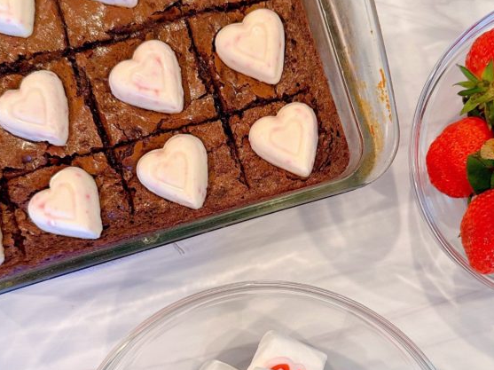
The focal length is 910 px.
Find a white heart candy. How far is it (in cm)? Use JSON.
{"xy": [176, 171], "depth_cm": 40.9}
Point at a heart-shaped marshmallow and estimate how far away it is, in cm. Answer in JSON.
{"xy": [254, 45], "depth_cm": 41.0}
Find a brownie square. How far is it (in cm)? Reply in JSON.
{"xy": [146, 118], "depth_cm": 41.8}
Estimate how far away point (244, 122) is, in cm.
42.1
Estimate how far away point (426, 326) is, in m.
0.47
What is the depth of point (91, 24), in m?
0.42
